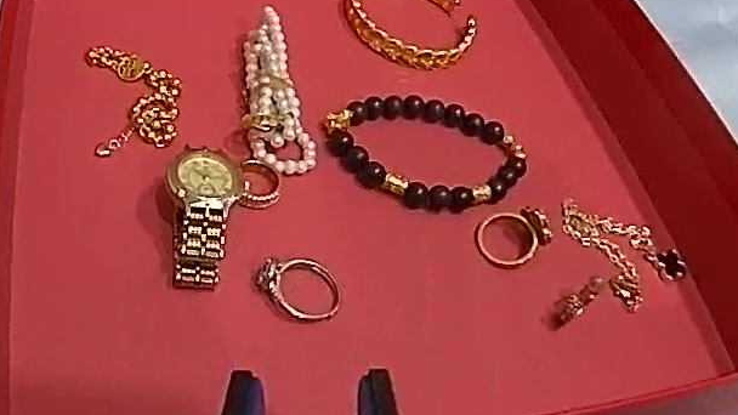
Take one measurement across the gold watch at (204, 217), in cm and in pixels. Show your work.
Real span ~ 4.0 cm
Opposite edges: (204, 148), (204, 288)
Apparent span = 288 - 148 = 140 px
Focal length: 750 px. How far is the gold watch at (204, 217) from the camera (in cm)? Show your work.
Depth = focal length * real span / apparent span = 750 * 4.0 / 140 = 21.4 cm
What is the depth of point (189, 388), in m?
0.185
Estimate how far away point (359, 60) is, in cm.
28.8
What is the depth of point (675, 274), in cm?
25.0
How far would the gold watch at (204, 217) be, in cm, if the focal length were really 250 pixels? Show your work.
Depth = focal length * real span / apparent span = 250 * 4.0 / 140 = 7.1 cm
